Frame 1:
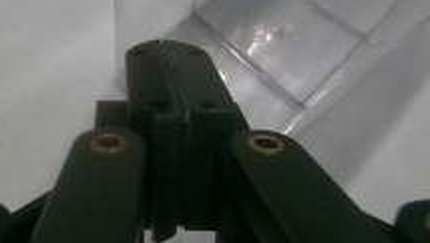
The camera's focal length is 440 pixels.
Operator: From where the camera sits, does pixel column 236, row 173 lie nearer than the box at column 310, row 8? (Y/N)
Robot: Y
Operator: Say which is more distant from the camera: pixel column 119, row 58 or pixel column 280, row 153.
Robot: Pixel column 119, row 58
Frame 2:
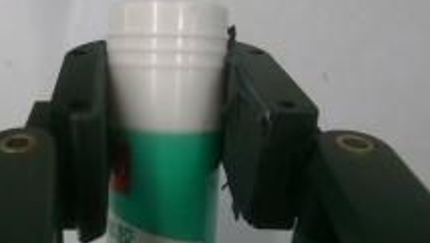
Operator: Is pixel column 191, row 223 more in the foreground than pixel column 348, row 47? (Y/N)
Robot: Y
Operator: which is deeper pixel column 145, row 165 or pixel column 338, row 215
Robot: Pixel column 145, row 165
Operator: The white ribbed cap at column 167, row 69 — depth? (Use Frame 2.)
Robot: About 9.6 centimetres
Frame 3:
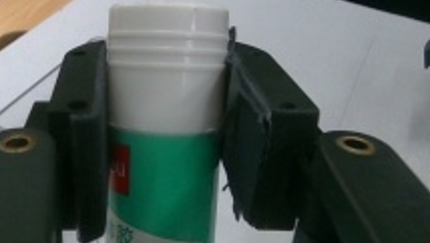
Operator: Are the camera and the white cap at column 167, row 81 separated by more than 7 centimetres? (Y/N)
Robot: Y
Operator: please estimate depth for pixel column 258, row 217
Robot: About 9.3 centimetres
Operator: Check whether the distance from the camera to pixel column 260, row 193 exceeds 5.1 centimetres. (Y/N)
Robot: Y
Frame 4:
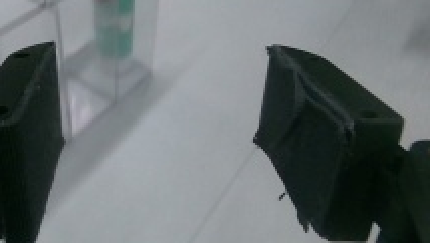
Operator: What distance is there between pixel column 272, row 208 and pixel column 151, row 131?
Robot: About 8.5 centimetres
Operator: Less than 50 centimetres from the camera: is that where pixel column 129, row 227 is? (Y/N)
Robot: Y
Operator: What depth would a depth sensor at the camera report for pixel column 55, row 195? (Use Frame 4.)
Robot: About 23.0 centimetres
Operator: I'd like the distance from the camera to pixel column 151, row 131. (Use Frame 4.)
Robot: About 27.3 centimetres
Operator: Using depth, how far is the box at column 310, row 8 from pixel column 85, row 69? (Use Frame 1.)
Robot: About 9.0 centimetres
